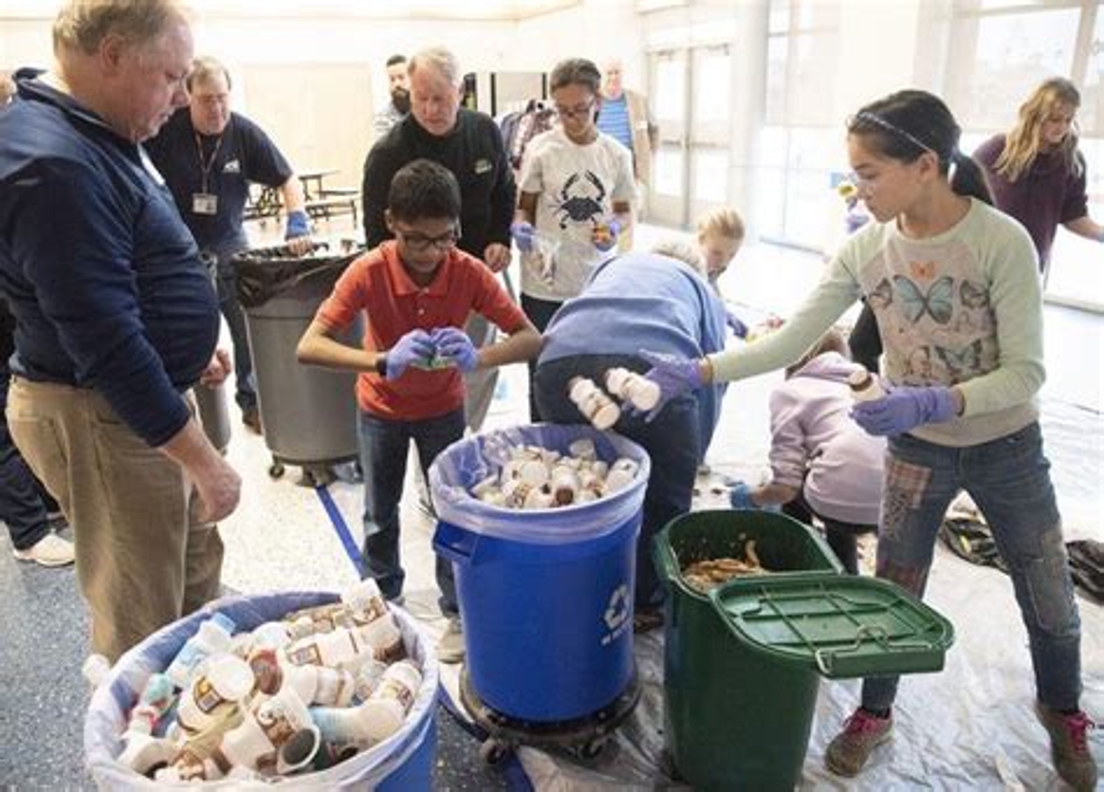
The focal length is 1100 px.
Out of the boy in orange shirt at [413, 355] and the spot at [1023, 271], the one further from the camera is the boy in orange shirt at [413, 355].
Out of the spot at [105, 248] and the spot at [1098, 665], the one further from the camera is the spot at [1098, 665].
Out of the gray trash can at [280, 378] and the blue plastic bucket at [541, 581], the one further from the camera is the gray trash can.
Out of the sneaker at [855, 741] and the green bin lid at [834, 623], the one further from the camera is the sneaker.
The scene depth at the blue rubber glove at [904, 411] is 2.24 m.
The straight-line distance between the gray trash can at [280, 378] and the boy in orange shirt at [413, 355] is 1.35 m.
